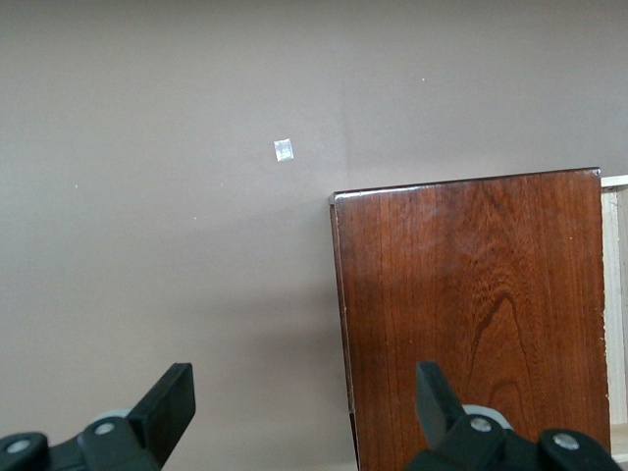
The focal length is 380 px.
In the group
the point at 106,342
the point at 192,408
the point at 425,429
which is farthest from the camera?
the point at 106,342

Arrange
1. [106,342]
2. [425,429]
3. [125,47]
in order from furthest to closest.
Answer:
[106,342]
[125,47]
[425,429]

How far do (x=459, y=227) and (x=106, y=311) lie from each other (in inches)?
20.50

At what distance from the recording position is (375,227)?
361 mm

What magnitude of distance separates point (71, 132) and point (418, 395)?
2.007 feet

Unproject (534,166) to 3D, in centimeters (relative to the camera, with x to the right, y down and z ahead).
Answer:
(32.4, -11.0, 56.3)

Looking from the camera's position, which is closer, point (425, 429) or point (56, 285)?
point (425, 429)

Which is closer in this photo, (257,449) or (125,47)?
(125,47)

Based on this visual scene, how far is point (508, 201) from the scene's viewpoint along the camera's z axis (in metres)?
0.361

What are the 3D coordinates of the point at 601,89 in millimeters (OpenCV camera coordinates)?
(419, -220, 554)

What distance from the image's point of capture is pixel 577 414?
0.380 metres

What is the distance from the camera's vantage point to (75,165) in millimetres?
558

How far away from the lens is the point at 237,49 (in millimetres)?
546

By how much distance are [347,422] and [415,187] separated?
0.412 m

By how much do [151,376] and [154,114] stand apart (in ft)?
1.304

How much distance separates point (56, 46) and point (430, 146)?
561 millimetres

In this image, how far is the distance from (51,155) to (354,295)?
0.502 m

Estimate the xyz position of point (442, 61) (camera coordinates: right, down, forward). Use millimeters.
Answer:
(182, -259, 549)

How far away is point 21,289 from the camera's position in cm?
57.4

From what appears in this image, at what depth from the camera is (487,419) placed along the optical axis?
0.116m

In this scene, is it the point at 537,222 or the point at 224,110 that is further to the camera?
the point at 224,110

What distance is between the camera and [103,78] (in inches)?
21.57

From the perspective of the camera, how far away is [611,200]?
450 millimetres
